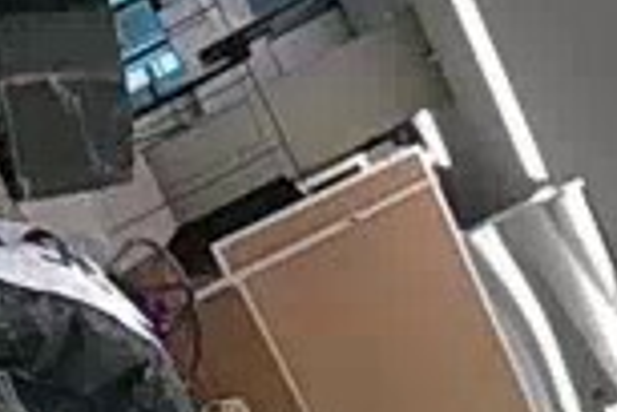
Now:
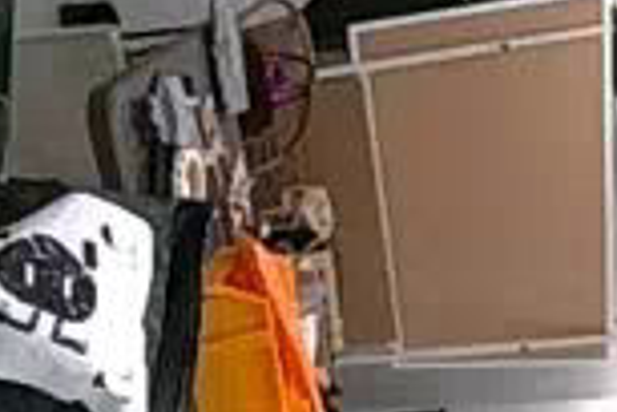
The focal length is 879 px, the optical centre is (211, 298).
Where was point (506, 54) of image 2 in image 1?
[357, 226]
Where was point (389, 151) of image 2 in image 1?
[285, 343]
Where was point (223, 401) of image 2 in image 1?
out of view
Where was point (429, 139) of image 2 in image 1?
[317, 320]
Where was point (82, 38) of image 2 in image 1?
out of view
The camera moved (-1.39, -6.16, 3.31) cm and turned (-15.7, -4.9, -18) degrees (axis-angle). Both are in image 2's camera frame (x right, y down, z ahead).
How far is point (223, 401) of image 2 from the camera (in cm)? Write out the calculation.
Match in image 1: out of view, so can't triangulate
Depth by eye ≈ 140.3 cm
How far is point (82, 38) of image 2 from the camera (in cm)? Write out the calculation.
Match in image 1: out of view, so can't triangulate
Depth by eye ≈ 181.0 cm
